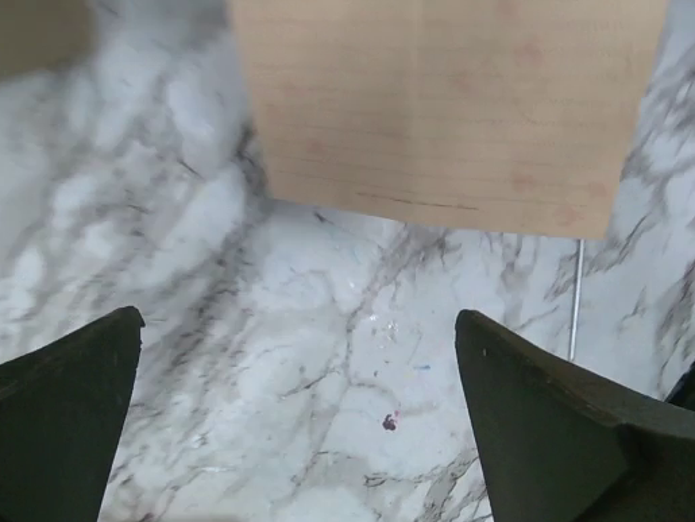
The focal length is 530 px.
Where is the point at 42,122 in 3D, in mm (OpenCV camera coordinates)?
(-144, -65, 240)

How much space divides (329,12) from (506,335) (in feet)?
0.340

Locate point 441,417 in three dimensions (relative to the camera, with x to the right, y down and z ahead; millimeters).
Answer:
(54, 91, 311)

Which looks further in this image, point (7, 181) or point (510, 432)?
point (7, 181)

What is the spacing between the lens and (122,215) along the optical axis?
0.253 metres

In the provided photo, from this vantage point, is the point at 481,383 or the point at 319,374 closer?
the point at 481,383

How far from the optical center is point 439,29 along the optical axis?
149mm

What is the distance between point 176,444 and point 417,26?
226 millimetres

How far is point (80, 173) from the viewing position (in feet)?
0.807

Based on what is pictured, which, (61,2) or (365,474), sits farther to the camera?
(365,474)

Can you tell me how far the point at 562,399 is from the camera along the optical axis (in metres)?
0.088

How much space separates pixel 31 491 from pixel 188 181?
7.51 inches

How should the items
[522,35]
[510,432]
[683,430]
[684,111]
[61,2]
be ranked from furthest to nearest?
[684,111] → [61,2] → [522,35] → [510,432] → [683,430]

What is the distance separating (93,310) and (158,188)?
0.222ft

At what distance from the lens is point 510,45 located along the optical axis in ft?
0.481

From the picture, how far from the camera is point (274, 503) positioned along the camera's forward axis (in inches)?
11.20

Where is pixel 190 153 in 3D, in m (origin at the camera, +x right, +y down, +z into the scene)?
(-0.078, -0.054, 0.260)

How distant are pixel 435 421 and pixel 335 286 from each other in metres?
0.100

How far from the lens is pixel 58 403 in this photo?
0.325 ft

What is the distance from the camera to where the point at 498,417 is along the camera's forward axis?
11.7 centimetres

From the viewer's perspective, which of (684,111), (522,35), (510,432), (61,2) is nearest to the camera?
(510,432)

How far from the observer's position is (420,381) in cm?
30.5

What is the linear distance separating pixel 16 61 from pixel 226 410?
0.196 m
